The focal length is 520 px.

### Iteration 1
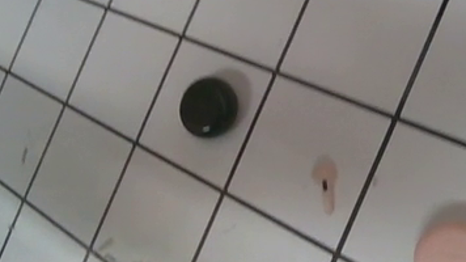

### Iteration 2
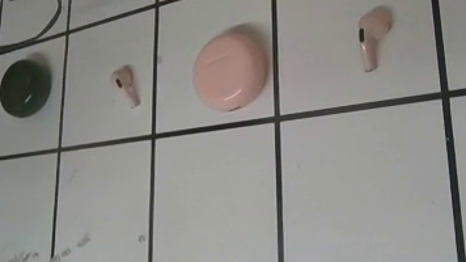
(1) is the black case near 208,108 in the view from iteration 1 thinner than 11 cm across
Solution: yes
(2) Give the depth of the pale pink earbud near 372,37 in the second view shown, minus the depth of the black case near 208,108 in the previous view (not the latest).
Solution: -10.9 cm
